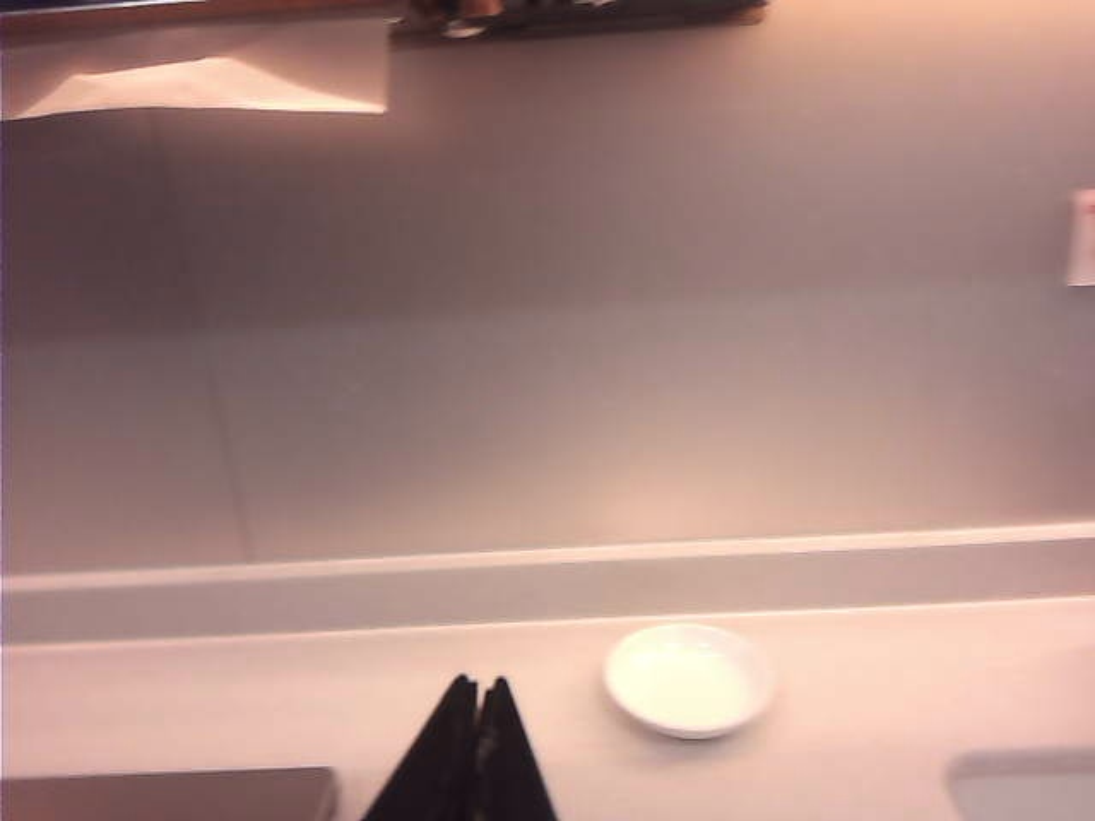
The depth of the small white dish at (688, 681) is 49.6cm.
The breadth of the small white dish at (688, 681) is about 10.4cm.
